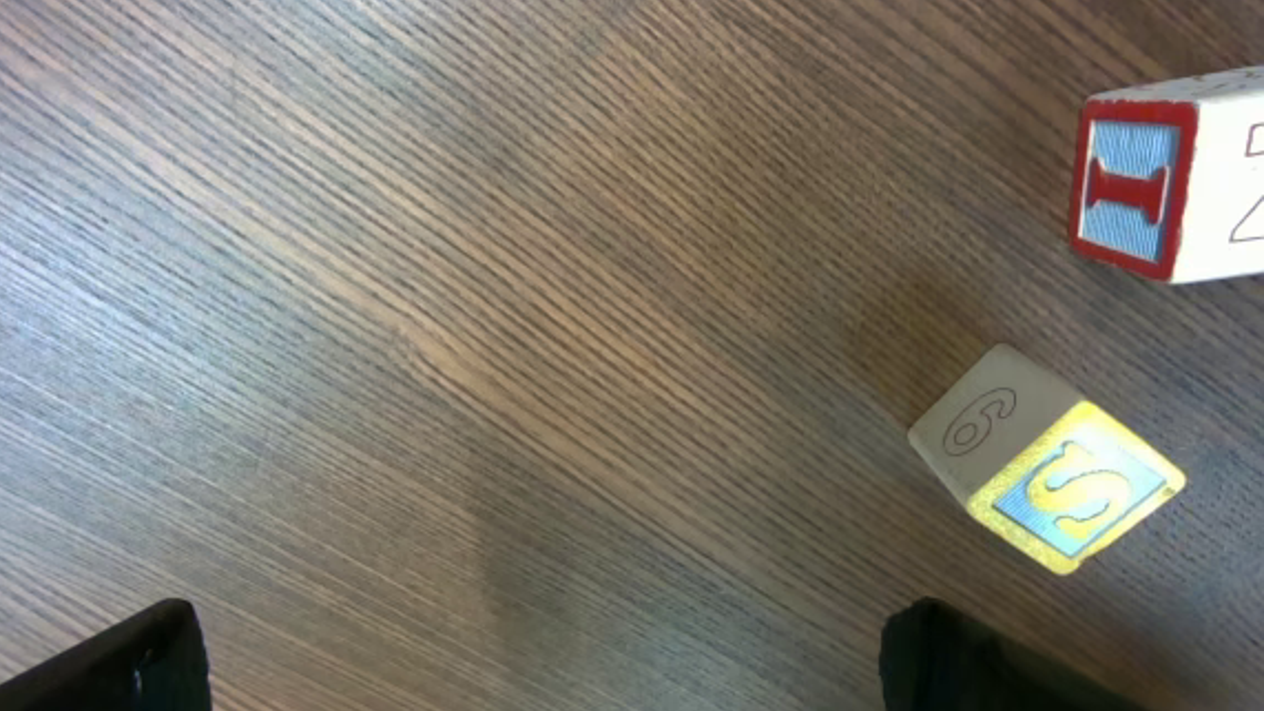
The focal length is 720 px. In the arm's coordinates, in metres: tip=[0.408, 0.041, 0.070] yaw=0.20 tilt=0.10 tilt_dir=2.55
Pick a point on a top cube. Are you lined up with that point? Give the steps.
Top cube: at (1167, 180)
Spot straight below the gripper: (577, 399)
Gap right in the image ≈ 0.098 m
Gap up in the image ≈ 0.055 m
Image right, in the arm's axes = (cos(yaw), sin(yaw)) = (cos(0.20), sin(0.20)) = (0.980, 0.199)
Image up, in the arm's axes = (-sin(yaw), cos(yaw)) = (-0.199, 0.980)
Move = gap right × image right + gap up × image up = 0.098 × (0.980, 0.199) + 0.055 × (-0.199, 0.980) = (0.085, 0.073) m
New position = tip + move = (0.408, 0.041) + (0.085, 0.073) = (0.493, 0.114) m
Length of the move = √(0.085² + 0.073²) = 0.112 m
Lined up (within 0.02 m)? 0.112 ≥ 0.02, so no
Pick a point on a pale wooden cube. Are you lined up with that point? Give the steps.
Pale wooden cube: at (1045, 468)
Spot straight below the gripper: (577, 399)
Gap right in the image ≈ 0.089 m
Gap up in the image ≈ 0.002 m
Image right, in the arm's axes = (cos(yaw), sin(yaw)) = (cos(0.20), sin(0.20)) = (0.980, 0.199)
Image up, in the arm's axes = (-sin(yaw), cos(yaw)) = (-0.199, 0.980)
Move = gap right × image right + gap up × image up = 0.089 × (0.980, 0.199) + 0.002 × (-0.199, 0.980) = (0.087, 0.020) m
New position = tip + move = (0.408, 0.041) + (0.087, 0.020) = (0.495, 0.061) m
Length of the move = √(0.087² + 0.020²) = 0.089 m
Lined up (within 0.02 m)? 0.089 ≥ 0.02, so no
